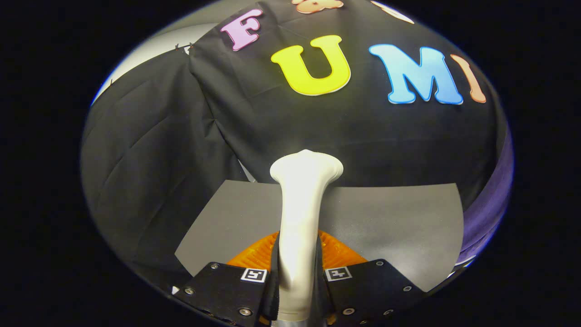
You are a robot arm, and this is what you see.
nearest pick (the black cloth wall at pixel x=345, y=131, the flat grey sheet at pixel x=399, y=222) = The flat grey sheet.
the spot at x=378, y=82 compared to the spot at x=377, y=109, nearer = The spot at x=378, y=82.
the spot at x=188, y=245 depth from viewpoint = 253mm.
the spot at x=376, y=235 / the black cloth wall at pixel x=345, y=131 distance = 554mm.
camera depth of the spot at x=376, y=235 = 156mm.
